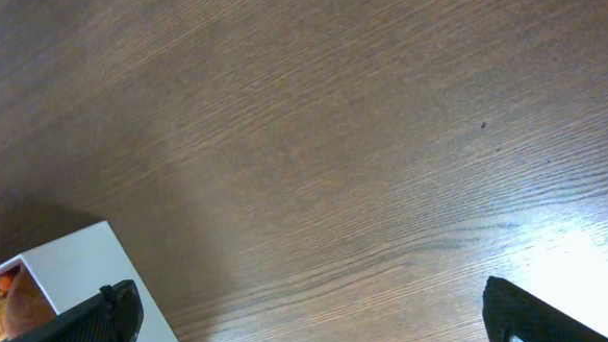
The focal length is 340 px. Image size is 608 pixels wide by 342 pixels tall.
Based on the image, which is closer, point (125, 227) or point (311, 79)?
point (311, 79)

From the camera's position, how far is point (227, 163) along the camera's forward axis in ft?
1.062

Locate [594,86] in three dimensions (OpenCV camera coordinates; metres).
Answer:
(0.227, -0.066, 0.262)

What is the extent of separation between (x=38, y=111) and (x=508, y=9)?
1.486 ft

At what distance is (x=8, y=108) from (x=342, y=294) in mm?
398

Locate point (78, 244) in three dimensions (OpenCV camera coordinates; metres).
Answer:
(-0.211, 0.069, 0.313)

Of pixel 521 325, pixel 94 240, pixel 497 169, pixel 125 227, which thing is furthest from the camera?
pixel 125 227

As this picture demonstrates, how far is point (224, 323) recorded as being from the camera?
0.350 m

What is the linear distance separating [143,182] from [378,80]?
9.83 inches

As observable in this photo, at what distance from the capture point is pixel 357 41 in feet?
0.944

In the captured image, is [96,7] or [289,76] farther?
[96,7]

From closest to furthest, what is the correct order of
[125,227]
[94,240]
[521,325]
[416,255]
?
[521,325] → [416,255] → [94,240] → [125,227]

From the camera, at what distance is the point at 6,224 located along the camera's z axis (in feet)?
1.246

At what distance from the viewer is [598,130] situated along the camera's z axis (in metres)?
0.266

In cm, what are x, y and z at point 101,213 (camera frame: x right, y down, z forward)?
(-21.5, 4.5, 35.6)

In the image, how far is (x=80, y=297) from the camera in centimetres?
28.9

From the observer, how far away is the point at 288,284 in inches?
13.04

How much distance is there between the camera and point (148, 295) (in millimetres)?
358

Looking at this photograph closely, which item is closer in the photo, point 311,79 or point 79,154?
point 311,79

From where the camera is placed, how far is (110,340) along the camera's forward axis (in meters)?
0.081

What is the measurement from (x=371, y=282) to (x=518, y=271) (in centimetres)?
12.8

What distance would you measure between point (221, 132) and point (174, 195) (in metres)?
0.082

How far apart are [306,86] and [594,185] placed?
251 mm
